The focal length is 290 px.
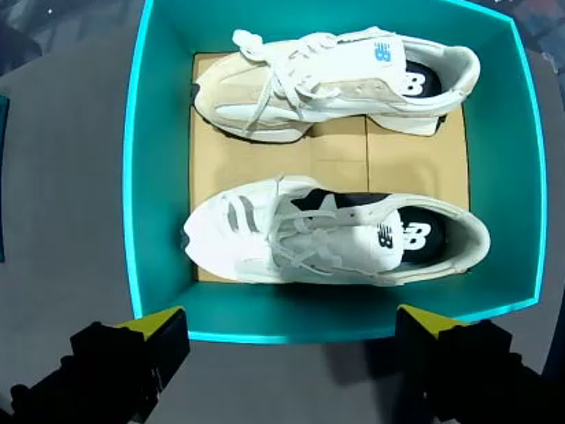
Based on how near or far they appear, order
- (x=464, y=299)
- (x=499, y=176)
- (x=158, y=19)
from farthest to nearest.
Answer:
(x=499, y=176) > (x=464, y=299) > (x=158, y=19)

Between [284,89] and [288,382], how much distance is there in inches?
13.83

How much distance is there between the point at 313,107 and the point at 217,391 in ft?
1.246

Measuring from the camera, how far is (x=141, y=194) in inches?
8.43

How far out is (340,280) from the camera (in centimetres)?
24.3

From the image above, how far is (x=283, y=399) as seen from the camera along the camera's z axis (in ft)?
1.133

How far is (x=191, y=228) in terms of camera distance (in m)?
0.268

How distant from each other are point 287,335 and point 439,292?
6.57 inches

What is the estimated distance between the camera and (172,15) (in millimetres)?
226

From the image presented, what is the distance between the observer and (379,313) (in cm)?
22.7

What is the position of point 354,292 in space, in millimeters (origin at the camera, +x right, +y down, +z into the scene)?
(72, 81, 278)

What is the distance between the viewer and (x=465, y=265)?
0.214 m

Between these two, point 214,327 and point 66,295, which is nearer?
point 214,327

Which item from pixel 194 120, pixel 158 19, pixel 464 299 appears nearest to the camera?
pixel 158 19

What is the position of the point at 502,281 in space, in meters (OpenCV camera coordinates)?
(0.246, 0.080, 0.251)

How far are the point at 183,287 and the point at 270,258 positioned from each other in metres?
0.114

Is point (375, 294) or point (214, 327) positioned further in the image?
point (375, 294)

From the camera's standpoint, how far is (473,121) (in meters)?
0.299

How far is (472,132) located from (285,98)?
0.815ft

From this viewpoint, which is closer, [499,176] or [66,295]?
[499,176]

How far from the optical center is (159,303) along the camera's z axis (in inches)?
9.14

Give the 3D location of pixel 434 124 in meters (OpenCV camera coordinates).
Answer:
(0.177, -0.103, 0.297)

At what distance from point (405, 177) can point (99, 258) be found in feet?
1.360
